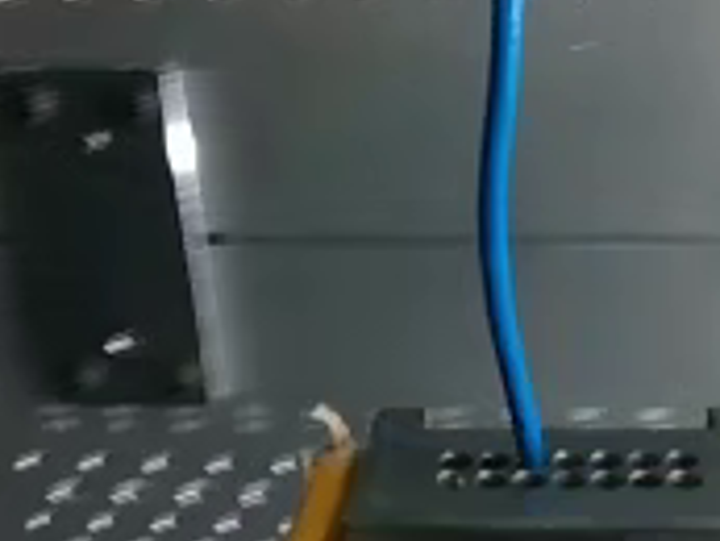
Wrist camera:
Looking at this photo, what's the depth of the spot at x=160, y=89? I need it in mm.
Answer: 355 millimetres.
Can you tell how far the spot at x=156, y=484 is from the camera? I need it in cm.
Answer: 39.5 centimetres.
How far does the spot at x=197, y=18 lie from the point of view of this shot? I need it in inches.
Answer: 13.9 inches.
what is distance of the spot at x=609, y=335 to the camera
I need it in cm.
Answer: 35.0 centimetres.
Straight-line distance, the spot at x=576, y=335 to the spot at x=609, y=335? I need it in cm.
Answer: 1.0 centimetres.
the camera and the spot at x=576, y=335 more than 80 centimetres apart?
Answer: No.
